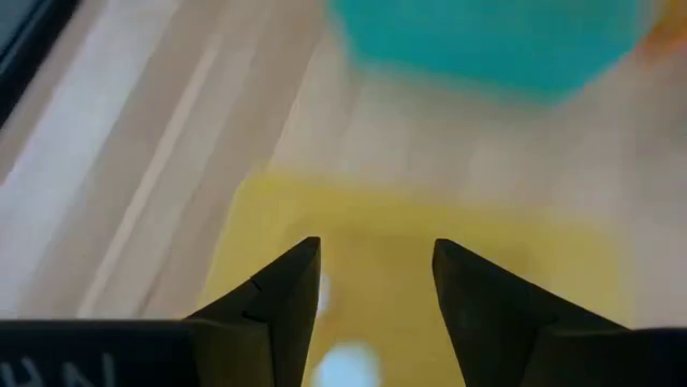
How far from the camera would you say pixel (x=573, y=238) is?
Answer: 0.221 metres
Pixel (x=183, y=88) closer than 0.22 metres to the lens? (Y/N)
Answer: N
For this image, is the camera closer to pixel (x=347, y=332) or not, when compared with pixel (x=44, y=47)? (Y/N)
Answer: Y
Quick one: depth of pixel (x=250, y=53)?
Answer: 0.297 metres
